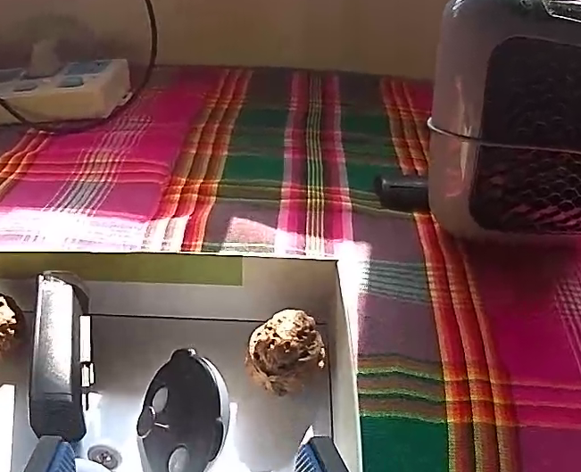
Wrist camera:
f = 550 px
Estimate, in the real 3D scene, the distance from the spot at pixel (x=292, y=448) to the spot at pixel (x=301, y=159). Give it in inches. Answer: 8.3 inches
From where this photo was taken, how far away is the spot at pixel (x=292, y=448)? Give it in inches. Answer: 7.0 inches
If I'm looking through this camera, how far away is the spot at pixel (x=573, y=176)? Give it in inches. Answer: 9.9 inches
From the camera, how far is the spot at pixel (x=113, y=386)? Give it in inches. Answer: 7.6 inches
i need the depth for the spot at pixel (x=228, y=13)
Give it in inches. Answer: 18.4 inches
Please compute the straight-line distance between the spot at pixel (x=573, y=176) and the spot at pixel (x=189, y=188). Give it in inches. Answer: 8.3 inches
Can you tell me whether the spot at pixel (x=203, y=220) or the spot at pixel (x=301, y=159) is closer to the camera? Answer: the spot at pixel (x=203, y=220)
